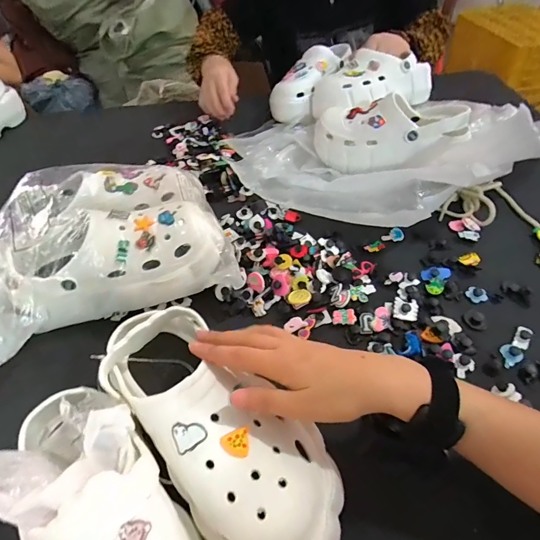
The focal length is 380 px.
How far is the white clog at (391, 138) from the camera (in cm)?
62.6
